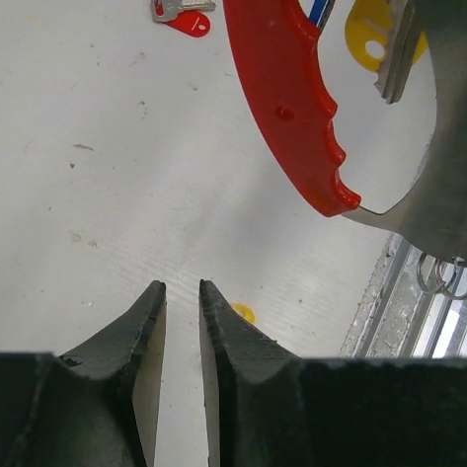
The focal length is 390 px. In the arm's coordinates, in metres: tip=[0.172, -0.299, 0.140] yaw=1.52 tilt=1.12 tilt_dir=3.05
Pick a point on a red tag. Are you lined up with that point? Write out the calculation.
Red tag: pixel (191, 22)
Spot straight below the gripper: (170, 309)
Error right in the image ≈ 0.012 m
Error up in the image ≈ 0.229 m
Image right, in the arm's axes = (cos(yaw), sin(yaw)) = (cos(1.52), sin(1.52)) = (0.051, 0.999)
Image up, in the arm's axes = (-sin(yaw), cos(yaw)) = (-0.999, 0.051)
Move = error right × image right + error up × image up = 0.012 × (0.051, 0.999) + 0.229 × (-0.999, 0.051) = (-0.228, 0.024) m
Goal = tip + move = (0.172, -0.299) + (-0.228, 0.024) = (-0.056, -0.275) m
Distance to move = √((-0.228)² + 0.024²) = 0.229 m
Lined up (within 0.02 m)? 0.229 ≥ 0.02, so no
